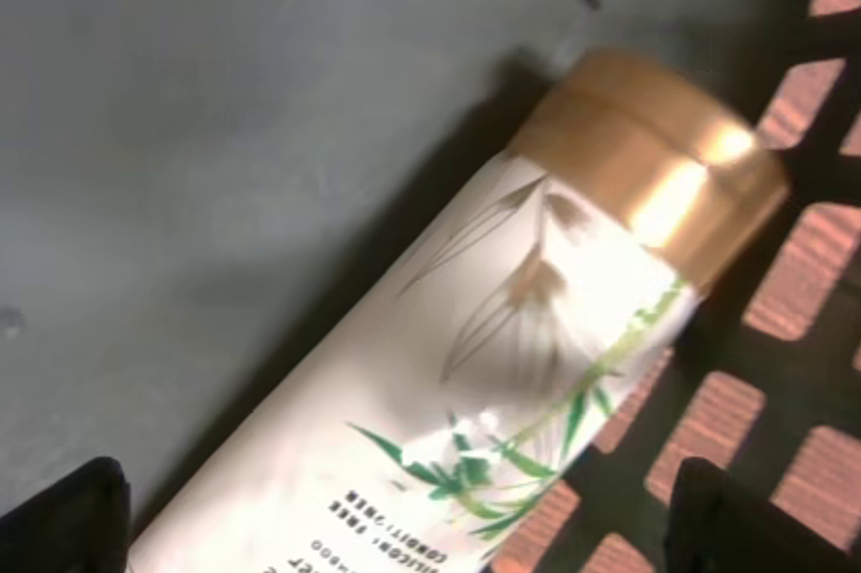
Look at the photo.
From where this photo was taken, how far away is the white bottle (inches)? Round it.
about 5 in
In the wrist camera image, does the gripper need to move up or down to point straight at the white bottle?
down
